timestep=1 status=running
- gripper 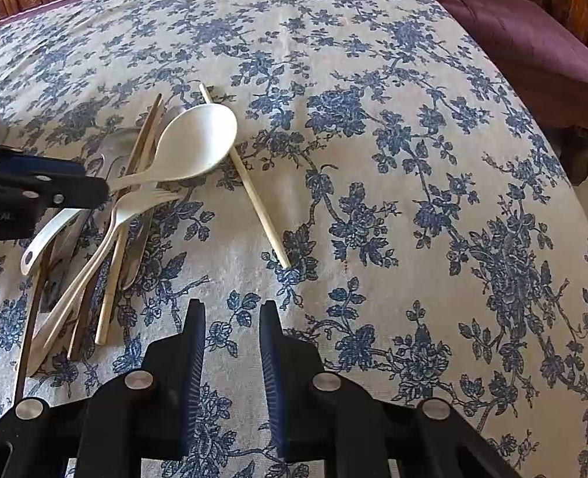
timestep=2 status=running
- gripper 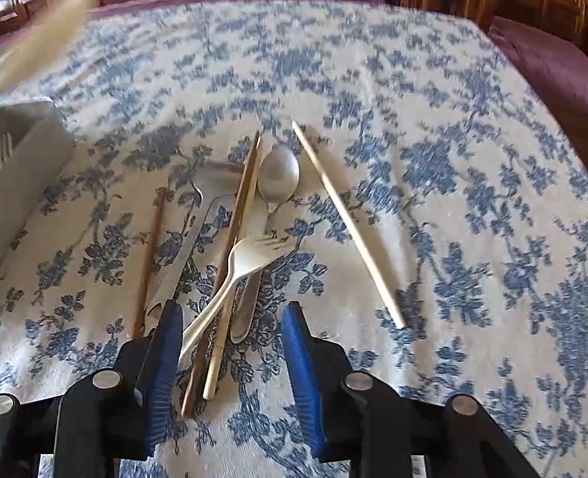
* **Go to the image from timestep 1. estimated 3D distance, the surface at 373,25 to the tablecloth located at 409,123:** 20 centimetres
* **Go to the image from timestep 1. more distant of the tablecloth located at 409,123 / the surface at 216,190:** The tablecloth located at 409,123
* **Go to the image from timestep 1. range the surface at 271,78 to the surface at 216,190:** 14 centimetres
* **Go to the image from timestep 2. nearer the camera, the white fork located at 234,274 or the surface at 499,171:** The white fork located at 234,274
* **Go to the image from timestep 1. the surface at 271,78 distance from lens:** 29 centimetres
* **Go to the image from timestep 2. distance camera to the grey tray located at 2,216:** 21 centimetres
